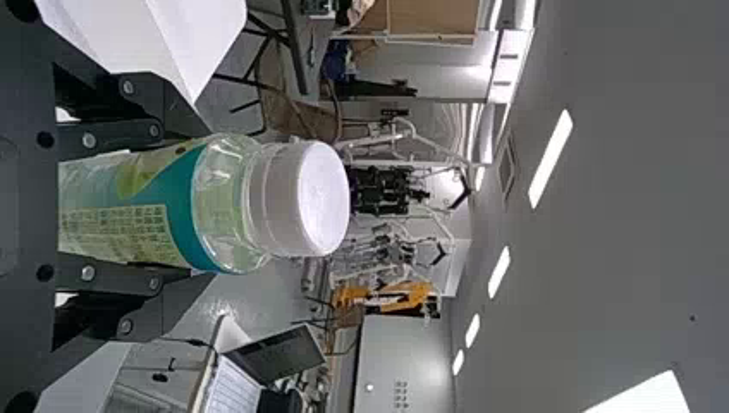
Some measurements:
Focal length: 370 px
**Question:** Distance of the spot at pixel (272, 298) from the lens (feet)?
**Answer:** 11.2 feet

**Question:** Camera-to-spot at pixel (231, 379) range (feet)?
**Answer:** 3.2 feet

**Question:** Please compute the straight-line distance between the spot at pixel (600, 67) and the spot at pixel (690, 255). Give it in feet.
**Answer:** 5.7 feet

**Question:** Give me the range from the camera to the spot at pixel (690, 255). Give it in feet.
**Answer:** 6.6 feet

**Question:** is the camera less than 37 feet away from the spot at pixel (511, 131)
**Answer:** Yes

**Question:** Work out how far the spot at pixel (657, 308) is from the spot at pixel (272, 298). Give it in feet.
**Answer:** 9.5 feet

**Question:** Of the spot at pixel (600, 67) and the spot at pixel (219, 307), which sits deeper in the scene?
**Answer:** The spot at pixel (600, 67)

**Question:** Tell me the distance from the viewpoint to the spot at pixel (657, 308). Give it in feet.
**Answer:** 7.4 feet

